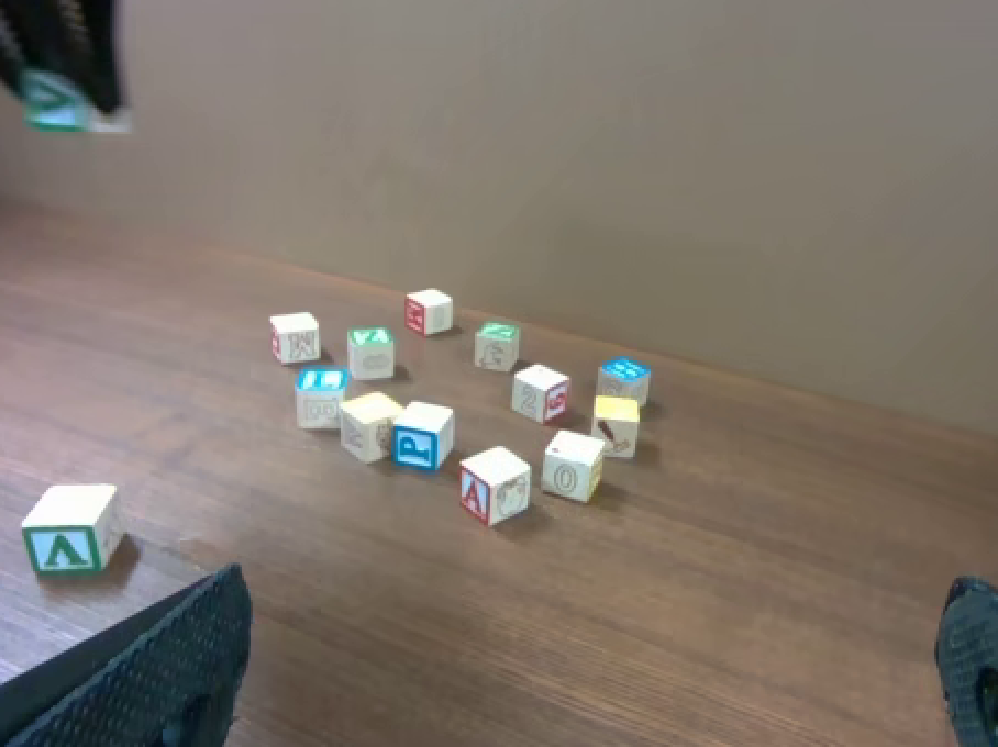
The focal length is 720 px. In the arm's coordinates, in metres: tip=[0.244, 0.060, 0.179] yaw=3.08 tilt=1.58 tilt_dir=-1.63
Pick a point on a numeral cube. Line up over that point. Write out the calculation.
Numeral cube: pixel (71, 526)
Where the gripper would land: below the image
Gap right in the image ≈ -0.224 m
Gap up in the image ≈ 0.189 m
Image right, in the arm's axes = (cos(yaw), sin(yaw)) = (cos(3.08), sin(3.08)) = (-0.998, 0.062)
Image up, in the arm's axes = (-sin(yaw), cos(yaw)) = (-0.062, -0.998)
Move = gap right × image right + gap up × image up = -0.224 × (-0.998, 0.062) + 0.189 × (-0.062, -0.998) = (0.212, -0.203) m
Target = tip + move = (0.244, 0.060) + (0.212, -0.203) = (0.456, -0.143) m
Length of the move = √(0.212² + (-0.203)²) = 0.294 m
Lined up already (within 0.02 m)? 0.294 ≥ 0.02, so no
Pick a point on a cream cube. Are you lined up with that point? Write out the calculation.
Cream cube: pixel (570, 480)
Where the gripper would land: below the image
Gap right in the image ≈ 0.003 m
Gap up in the image ≈ 0.287 m
Image right, in the arm's axes = (cos(yaw), sin(yaw)) = (cos(3.08), sin(3.08)) = (-0.998, 0.062)
Image up, in the arm's axes = (-sin(yaw), cos(yaw)) = (-0.062, -0.998)
Move = gap right × image right + gap up × image up = 0.003 × (-0.998, 0.062) + 0.287 × (-0.062, -0.998) = (-0.021, -0.286) m
Target = tip + move = (0.244, 0.060) + (-0.021, -0.286) = (0.223, -0.226) m
Length of the move = √((-0.021)² + (-0.286)²) = 0.287 m
Lined up (within 0.02 m)? 0.287 ≥ 0.02, so no
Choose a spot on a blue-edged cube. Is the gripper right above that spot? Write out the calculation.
Blue-edged cube: pixel (423, 429)
Where the gripper would land: below the image
Gap right in the image ≈ -0.089 m
Gap up in the image ≈ 0.303 m
Image right, in the arm's axes = (cos(yaw), sin(yaw)) = (cos(3.08), sin(3.08)) = (-0.998, 0.062)
Image up, in the arm's axes = (-sin(yaw), cos(yaw)) = (-0.062, -0.998)
Move = gap right × image right + gap up × image up = -0.089 × (-0.998, 0.062) + 0.303 × (-0.062, -0.998) = (0.070, -0.308) m
Target = tip + move = (0.244, 0.060) + (0.070, -0.308) = (0.314, -0.248) m
Length of the move = √(0.070² + (-0.308)²) = 0.316 m
Lined up (within 0.02 m)? 0.316 ≥ 0.02, so no
